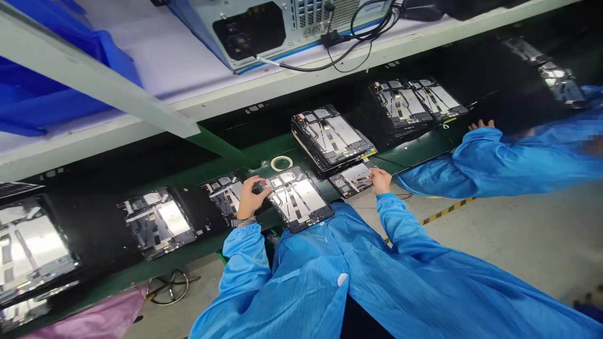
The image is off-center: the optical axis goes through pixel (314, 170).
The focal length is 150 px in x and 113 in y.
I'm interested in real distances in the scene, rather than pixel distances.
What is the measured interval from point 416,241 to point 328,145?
415 millimetres

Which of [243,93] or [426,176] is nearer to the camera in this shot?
[243,93]

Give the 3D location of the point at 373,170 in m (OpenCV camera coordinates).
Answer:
(0.221, -0.001, 0.553)

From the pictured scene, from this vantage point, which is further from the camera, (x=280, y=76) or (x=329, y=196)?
(x=329, y=196)

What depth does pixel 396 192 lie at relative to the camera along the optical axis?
1420 mm

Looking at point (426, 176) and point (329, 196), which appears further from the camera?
point (426, 176)

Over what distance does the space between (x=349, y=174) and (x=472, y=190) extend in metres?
0.62

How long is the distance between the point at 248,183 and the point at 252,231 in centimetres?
18.1

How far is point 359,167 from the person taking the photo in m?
0.71

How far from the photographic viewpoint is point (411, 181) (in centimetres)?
95.6

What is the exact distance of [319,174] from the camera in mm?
661

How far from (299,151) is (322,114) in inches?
11.11

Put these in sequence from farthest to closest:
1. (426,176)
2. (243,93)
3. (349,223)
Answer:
(426,176)
(349,223)
(243,93)

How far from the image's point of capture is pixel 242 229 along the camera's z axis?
1.281 feet

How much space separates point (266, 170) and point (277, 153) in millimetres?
126

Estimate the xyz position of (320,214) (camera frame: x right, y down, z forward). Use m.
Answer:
(0.019, 0.180, 0.463)

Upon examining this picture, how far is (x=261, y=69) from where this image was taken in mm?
317

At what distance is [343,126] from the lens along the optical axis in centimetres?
47.4

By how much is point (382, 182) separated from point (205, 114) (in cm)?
54.8

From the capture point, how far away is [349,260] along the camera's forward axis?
0.23 meters

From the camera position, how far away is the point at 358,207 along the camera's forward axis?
1.41m

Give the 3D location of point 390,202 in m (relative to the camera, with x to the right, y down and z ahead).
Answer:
(0.233, 0.128, 0.454)

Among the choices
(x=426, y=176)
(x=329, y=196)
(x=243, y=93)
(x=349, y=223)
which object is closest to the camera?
(x=243, y=93)
